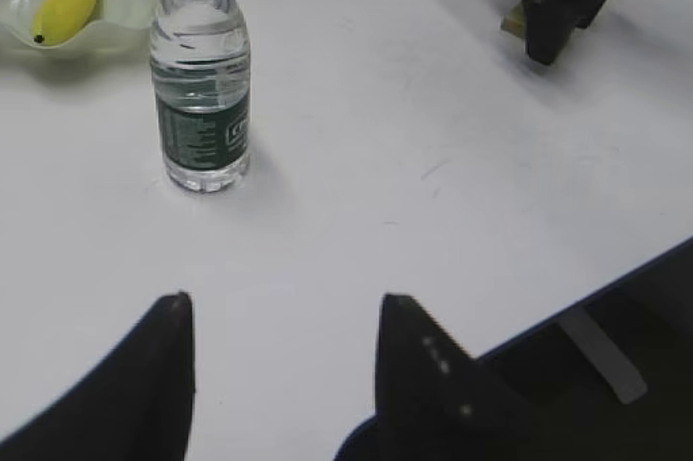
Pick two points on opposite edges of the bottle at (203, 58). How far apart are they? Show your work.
Physical span ~ 5.5 cm
Edge pixels: (150, 58), (249, 58)
Span in the image = 249 - 150 = 99 px
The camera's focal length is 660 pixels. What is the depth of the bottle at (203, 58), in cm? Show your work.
Distance = focal length * physical span / span in the image = 660 * 5.5 / 99 = 36.7 cm
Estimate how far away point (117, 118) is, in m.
0.485
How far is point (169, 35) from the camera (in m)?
0.355
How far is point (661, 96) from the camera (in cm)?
51.8
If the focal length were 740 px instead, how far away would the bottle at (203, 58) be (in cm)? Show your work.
Distance = focal length * physical span / span in the image = 740 * 5.5 / 99 = 41.1 cm
